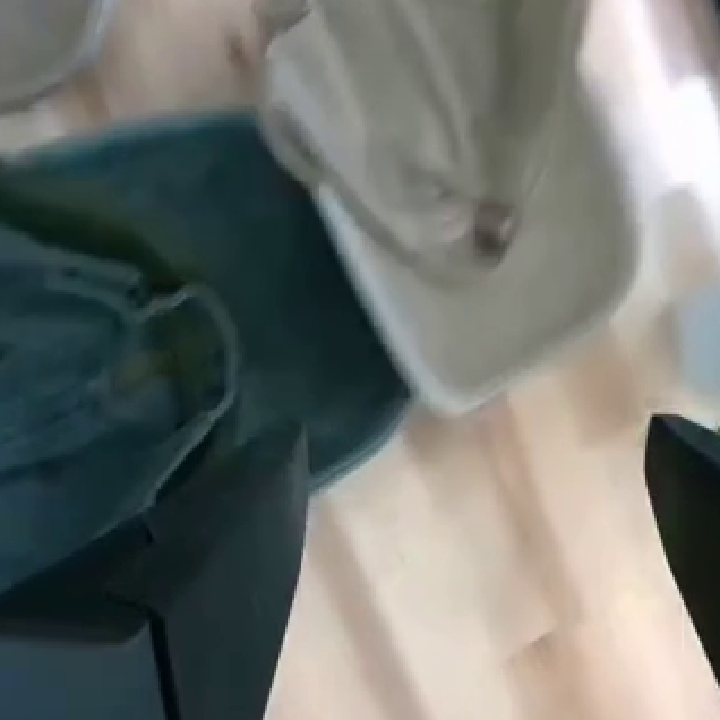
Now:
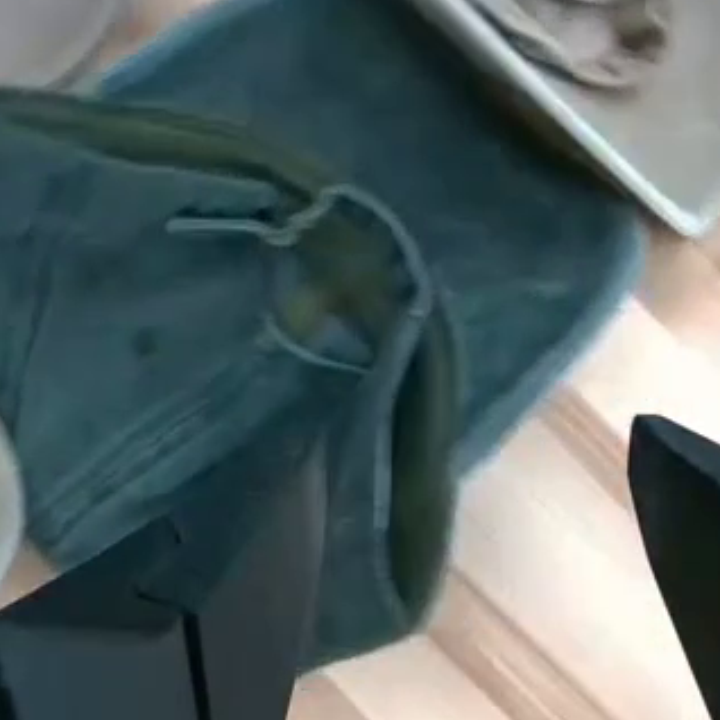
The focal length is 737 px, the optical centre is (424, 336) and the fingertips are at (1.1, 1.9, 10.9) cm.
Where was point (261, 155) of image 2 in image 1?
[146, 244]
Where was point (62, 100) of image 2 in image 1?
out of view
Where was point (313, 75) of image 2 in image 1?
[210, 193]
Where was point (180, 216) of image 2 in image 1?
[59, 274]
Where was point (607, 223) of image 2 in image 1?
[395, 385]
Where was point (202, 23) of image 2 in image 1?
[134, 132]
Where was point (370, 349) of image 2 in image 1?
[179, 416]
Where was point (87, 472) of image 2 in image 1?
out of view
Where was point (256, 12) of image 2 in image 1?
[180, 135]
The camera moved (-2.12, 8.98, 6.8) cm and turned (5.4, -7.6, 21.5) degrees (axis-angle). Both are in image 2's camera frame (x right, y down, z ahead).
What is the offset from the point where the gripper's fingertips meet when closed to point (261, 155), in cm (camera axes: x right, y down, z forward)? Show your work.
Match in image 1: (146, 244)
Lens distortion: small
With the camera's turn undone = (146, 244) rotated by (-5.4, 7.6, -21.5) degrees = (250, 401)
Disparity in y = 401 − 155 = 246 px
Pixels from centre = 401 − 336 = 65 px
Depth = (focal length × move down − pixels from centre × move ahead) ÷ disparity = (737 × 8.98 − 65 × 6.8) ÷ 246 = (6618.26 − 442) ÷ 246 = 6176.26 ÷ 246 = 25.1 cm
Right of the camera = (x − centre x) × depth ÷ focal length = (261 − 424) × 25.1 ÷ 737 = -5.6 cm
Down from the camera = (y − centre y) × depth ÷ focal length = (155 − 336) × 25.1 ÷ 737 = -6.2 cm
Offset = (right, down, depth) − fingertips = (-5.6, -6.2, 25.1) − (1.1, 1.9, 10.9) = (-6.7, -8.1, 14.2) cm
Would closing now pinch that exact spot? no
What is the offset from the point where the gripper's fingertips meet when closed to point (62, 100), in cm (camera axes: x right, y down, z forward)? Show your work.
Match in image 1: out of view, so can't triangulate
Estimated depth ≈ 21.6 cm
Right of the camera = (x − centre x) × depth ÷ focal length = (62 − 424) × 21.6 ÷ 737 = -10.6 cm
Down from the camera = (y − centre y) × depth ÷ focal length = (100 − 336) × 21.6 ÷ 737 = -6.9 cm
Offset = (right, down, depth) − fingertips = (-10.6, -6.9, 21.6) − (1.1, 1.9, 10.9) = (-11.7, -8.8, 10.7) cm
Would closing now pinch that exact spot? no
